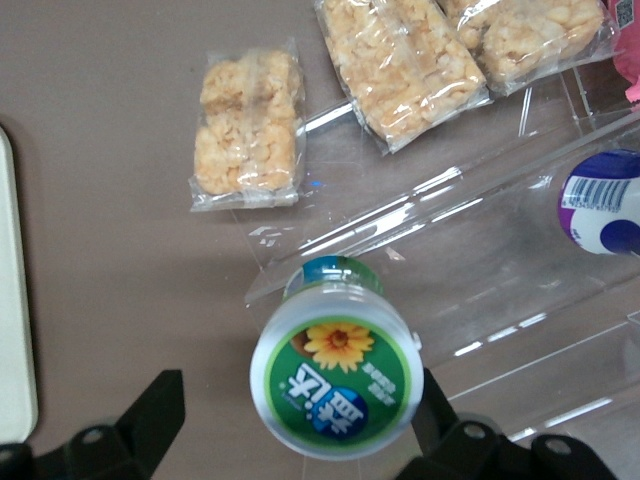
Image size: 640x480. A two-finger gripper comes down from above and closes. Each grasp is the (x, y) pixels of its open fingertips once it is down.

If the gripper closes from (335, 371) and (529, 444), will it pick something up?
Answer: No

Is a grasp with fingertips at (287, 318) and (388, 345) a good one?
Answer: No

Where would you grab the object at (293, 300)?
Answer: [[236, 343], [432, 343]]

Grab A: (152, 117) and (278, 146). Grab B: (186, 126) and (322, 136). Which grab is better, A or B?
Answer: B

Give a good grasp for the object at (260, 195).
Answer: [[187, 115], [323, 120]]

